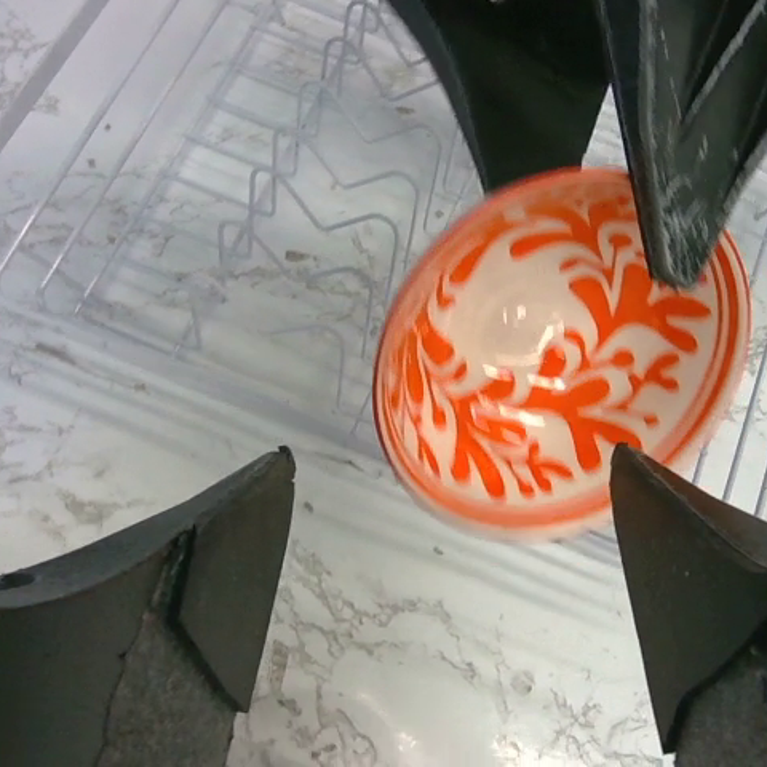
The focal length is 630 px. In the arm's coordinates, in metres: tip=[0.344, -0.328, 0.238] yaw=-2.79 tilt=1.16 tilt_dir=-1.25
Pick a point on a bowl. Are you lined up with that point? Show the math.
Bowl: at (536, 352)
Going straight down, the gripper lands at: (443, 486)
Error right in the picture ≈ 0.032 m
Error up in the picture ≈ 0.046 m
Picture right, in the arm's axes = (cos(yaw), sin(yaw)) = (cos(-2.79), sin(-2.79)) = (-0.939, -0.344)
Picture up, in the arm's axes = (-sin(yaw), cos(yaw)) = (0.344, -0.939)
Move = error right × picture right + error up × picture up = 0.032 × (-0.939, -0.344) + 0.046 × (0.344, -0.939) = (-0.014, -0.054) m
Target = tip + move = (0.344, -0.328) + (-0.014, -0.054) = (0.330, -0.382) m
Distance to move = √((-0.014)² + (-0.054)²) = 0.056 m
Lined up (within 0.02 m)? 0.056 ≥ 0.02, so no
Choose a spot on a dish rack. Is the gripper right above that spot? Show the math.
Dish rack: at (262, 160)
Going straight down, the gripper lands at: (443, 486)
Error right in the picture ≈ -0.111 m
Error up in the picture ≈ 0.228 m
Picture right, in the arm's axes = (cos(yaw), sin(yaw)) = (cos(-2.79), sin(-2.79)) = (-0.939, -0.344)
Picture up, in the arm's axes = (-sin(yaw), cos(yaw)) = (0.344, -0.939)
Move = error right × picture right + error up × picture up = -0.111 × (-0.939, -0.344) + 0.228 × (0.344, -0.939) = (0.183, -0.176) m
Target = tip + move = (0.344, -0.328) + (0.183, -0.176) = (0.527, -0.504) m
Distance to move = √(0.183² + (-0.176)²) = 0.254 m
Lined up (within 0.02 m)? 0.254 ≥ 0.02, so no
